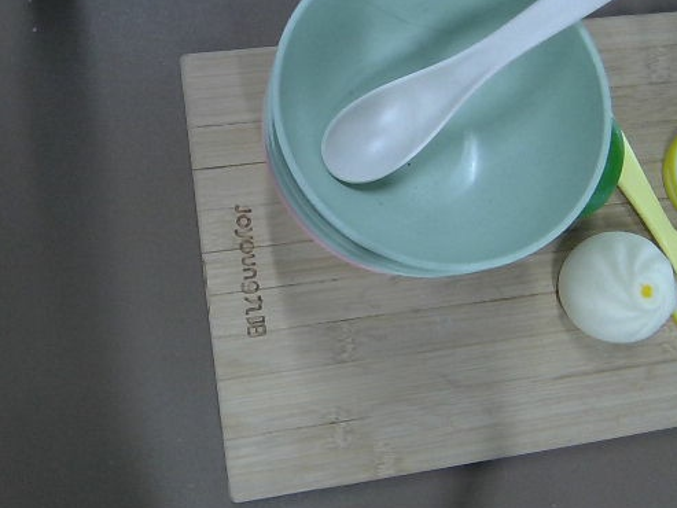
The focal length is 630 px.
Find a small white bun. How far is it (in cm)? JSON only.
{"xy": [618, 287], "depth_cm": 32.8}
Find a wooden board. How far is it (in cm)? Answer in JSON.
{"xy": [385, 400], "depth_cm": 34.3}
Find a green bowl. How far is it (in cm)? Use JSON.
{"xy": [522, 166], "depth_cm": 28.3}
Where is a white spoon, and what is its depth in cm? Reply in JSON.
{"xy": [453, 84], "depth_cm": 27.4}
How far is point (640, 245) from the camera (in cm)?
33.7
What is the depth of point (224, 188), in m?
0.340
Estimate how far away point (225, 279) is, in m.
0.337
